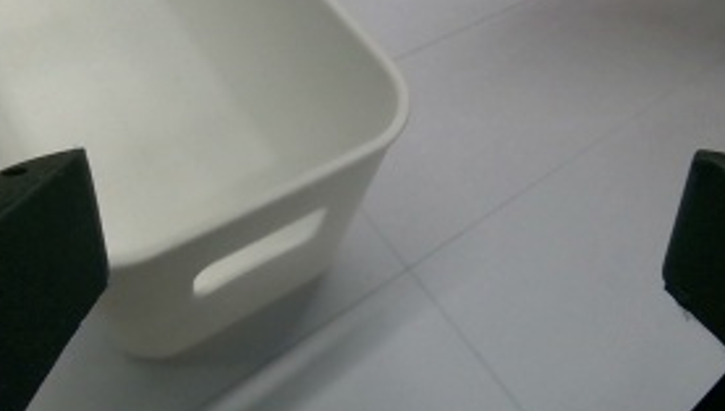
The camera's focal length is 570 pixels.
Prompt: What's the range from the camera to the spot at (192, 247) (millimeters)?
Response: Roughly 122 millimeters from the viewpoint.

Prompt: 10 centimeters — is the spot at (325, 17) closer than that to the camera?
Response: nope

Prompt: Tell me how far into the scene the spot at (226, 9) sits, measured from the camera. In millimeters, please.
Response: I'd say 233 millimeters.

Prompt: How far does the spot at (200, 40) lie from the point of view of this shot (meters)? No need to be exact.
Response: Its depth is about 0.26 meters.

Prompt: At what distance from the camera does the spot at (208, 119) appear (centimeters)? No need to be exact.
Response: I'd say 25 centimeters.

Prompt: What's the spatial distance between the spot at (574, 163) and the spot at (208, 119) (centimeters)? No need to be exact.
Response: I'd say 17 centimeters.

